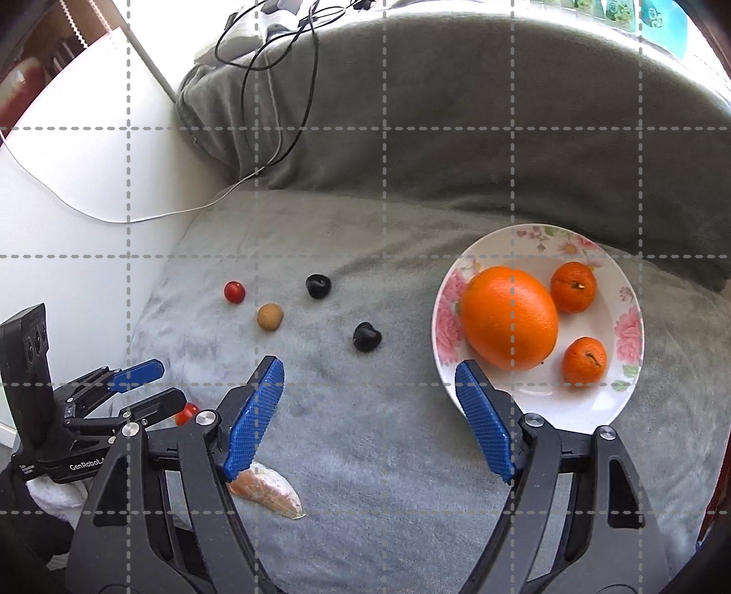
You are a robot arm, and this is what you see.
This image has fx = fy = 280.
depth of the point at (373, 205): 0.31 meters
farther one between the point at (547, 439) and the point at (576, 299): The point at (576, 299)
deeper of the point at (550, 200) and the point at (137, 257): The point at (137, 257)
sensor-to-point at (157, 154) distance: 0.32 meters
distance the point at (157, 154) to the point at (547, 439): 0.54 meters
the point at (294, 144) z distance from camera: 0.33 meters
